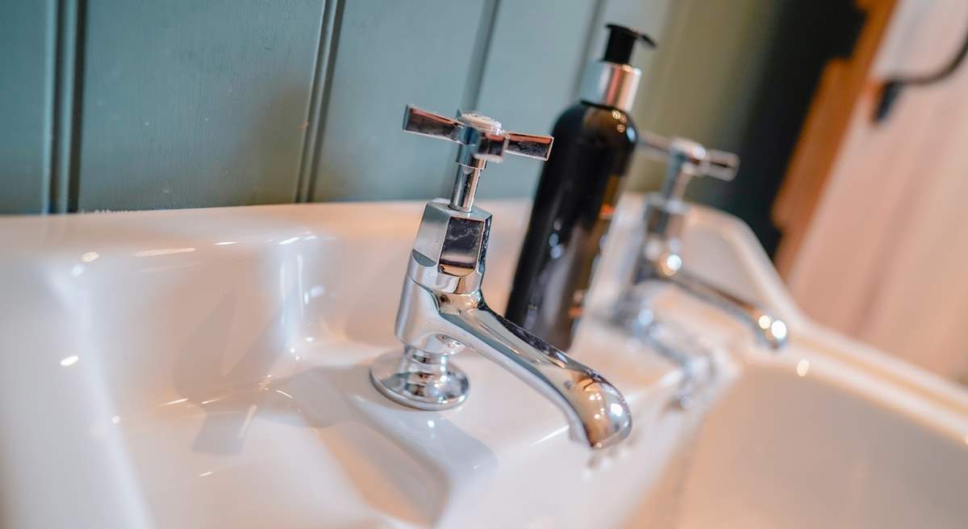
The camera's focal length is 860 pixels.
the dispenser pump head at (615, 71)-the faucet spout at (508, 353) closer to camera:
faucet spout
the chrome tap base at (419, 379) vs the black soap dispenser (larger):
black soap dispenser
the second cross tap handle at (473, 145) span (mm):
60
